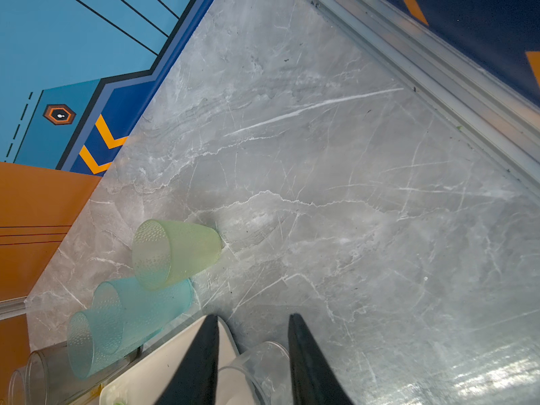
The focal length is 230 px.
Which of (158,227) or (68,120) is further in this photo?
(68,120)

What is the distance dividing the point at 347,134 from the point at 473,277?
0.166m

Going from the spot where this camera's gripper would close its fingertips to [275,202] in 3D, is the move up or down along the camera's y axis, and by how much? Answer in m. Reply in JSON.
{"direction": "up", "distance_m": 0.048}

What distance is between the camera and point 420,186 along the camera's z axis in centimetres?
22.5

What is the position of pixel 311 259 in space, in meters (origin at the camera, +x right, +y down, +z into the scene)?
(0.047, 0.061, 0.271)

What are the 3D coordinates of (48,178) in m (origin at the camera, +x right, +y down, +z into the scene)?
(-0.498, -0.051, 0.478)

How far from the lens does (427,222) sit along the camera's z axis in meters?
0.221

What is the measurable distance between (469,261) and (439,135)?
0.108 meters

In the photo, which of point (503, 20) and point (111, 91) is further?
point (111, 91)

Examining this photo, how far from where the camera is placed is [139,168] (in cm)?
44.7

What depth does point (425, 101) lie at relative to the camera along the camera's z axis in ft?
0.745

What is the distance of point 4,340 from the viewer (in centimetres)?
68.7

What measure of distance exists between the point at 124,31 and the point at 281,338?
50.3cm

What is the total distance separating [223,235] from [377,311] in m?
0.210

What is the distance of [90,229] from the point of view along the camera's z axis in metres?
0.533

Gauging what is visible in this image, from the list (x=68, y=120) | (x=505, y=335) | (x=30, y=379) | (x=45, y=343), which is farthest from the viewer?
(x=45, y=343)

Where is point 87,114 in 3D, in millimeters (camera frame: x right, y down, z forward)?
(-362, -163, 425)

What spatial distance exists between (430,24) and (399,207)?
0.202 m

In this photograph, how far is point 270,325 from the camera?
291mm

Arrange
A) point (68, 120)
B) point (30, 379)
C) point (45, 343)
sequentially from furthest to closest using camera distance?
1. point (45, 343)
2. point (68, 120)
3. point (30, 379)

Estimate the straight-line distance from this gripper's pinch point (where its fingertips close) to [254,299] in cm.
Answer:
22.2

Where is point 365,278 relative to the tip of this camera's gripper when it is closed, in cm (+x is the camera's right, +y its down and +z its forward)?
(10.5, 2.6, 14.8)

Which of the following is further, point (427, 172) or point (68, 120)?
point (68, 120)

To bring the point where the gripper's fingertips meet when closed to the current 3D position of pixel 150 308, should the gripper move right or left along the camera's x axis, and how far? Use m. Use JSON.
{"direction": "left", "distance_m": 0.145}

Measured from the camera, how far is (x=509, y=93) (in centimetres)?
23.3

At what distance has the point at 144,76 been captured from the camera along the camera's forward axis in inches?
16.93

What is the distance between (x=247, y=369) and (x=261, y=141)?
28.3cm
